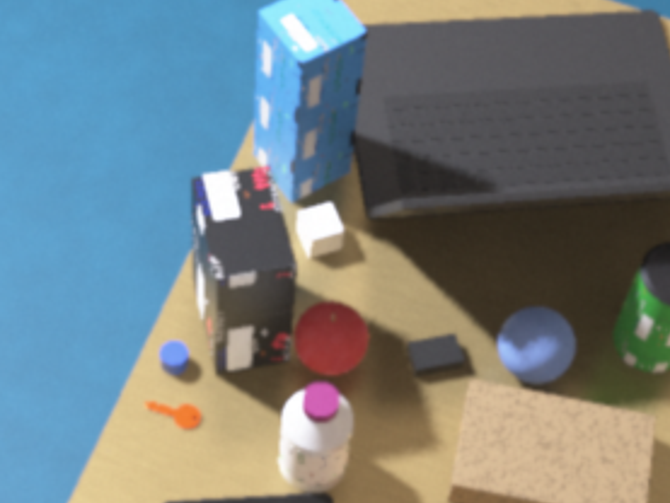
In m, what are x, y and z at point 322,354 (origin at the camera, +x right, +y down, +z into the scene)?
(-0.010, 0.087, 1.441)

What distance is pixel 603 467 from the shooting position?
1.413m

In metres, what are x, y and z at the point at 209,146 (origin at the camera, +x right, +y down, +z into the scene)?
(-0.189, -0.158, 2.568)

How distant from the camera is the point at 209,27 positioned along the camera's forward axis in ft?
8.823

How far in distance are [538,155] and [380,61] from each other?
183 mm

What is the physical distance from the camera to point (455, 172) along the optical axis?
5.231 feet

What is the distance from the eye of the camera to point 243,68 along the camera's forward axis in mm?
2650

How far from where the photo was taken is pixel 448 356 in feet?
4.871

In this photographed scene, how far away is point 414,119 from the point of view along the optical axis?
63.91 inches

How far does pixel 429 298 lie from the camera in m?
1.533

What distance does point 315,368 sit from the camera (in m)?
1.457

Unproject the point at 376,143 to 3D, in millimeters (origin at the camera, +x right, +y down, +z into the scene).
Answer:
(39, -102, 1606)

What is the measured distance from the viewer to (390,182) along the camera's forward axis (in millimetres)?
1584
